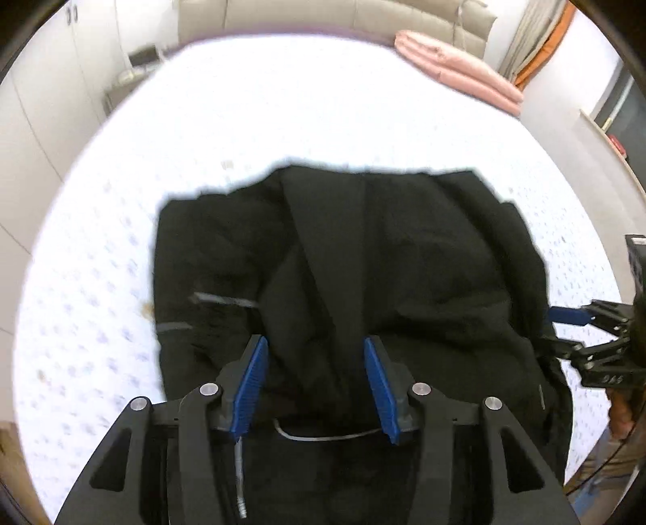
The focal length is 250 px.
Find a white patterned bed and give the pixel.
column 282, row 121
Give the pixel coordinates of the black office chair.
I can't see the black office chair here.
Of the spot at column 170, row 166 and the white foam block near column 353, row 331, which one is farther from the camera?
No white foam block in view, so I can't say.
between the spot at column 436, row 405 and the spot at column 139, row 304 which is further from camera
The spot at column 139, row 304
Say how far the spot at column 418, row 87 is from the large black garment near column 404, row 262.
84.3 centimetres
